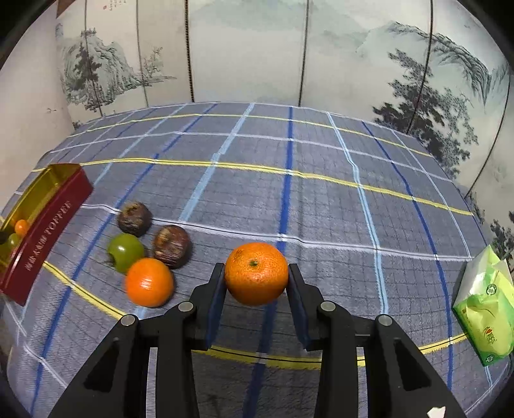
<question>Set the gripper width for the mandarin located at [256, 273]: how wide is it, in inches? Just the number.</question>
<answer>1.4</answer>
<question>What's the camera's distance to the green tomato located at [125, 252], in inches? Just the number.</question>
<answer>5.5</answer>
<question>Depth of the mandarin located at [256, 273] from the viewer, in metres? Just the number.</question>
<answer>0.100</answer>
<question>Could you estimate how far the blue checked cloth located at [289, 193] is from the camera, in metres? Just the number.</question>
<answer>0.231</answer>
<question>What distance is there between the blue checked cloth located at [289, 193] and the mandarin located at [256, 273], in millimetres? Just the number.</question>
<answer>148</answer>
